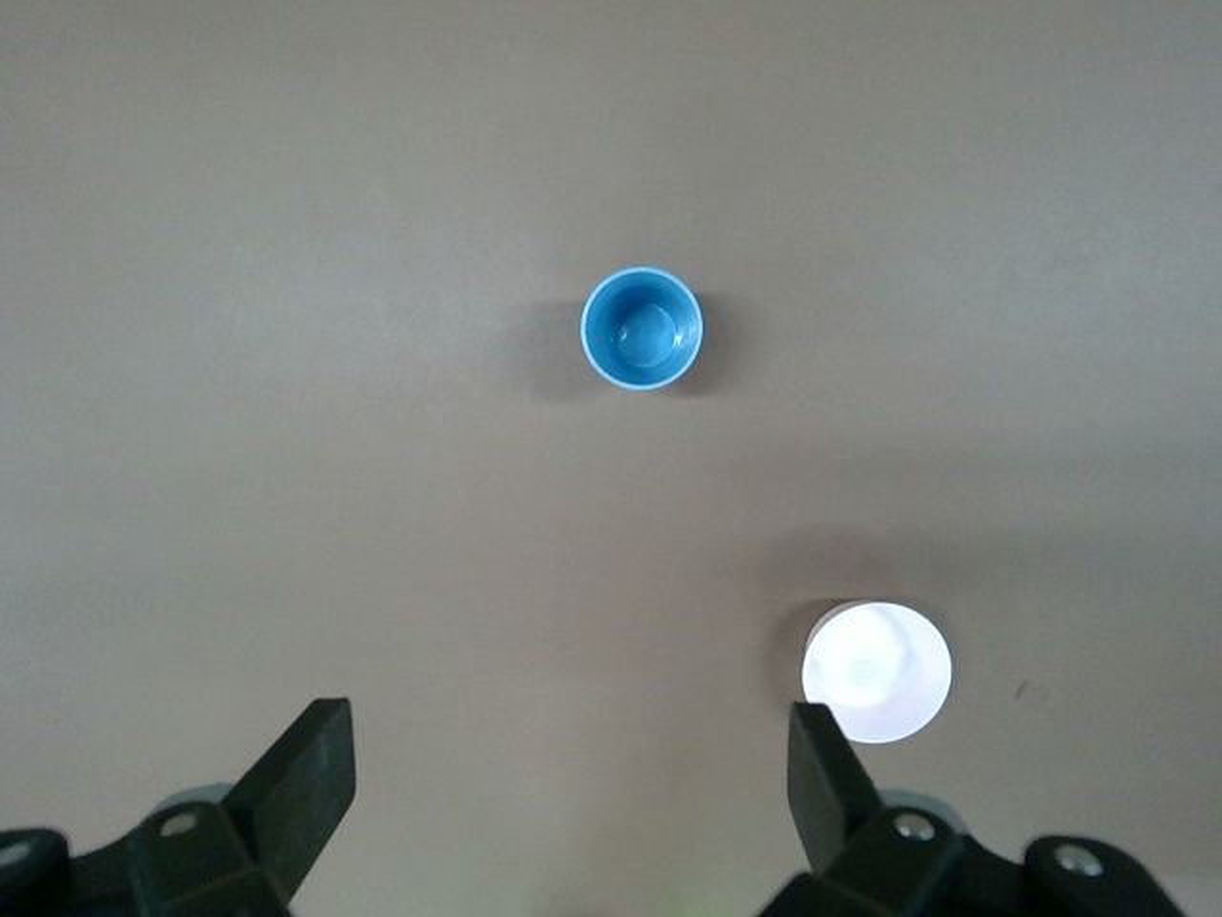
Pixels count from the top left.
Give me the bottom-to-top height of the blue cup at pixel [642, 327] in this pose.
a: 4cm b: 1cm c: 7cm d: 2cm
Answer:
c: 7cm
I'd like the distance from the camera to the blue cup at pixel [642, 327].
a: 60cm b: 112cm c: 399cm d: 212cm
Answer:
a: 60cm
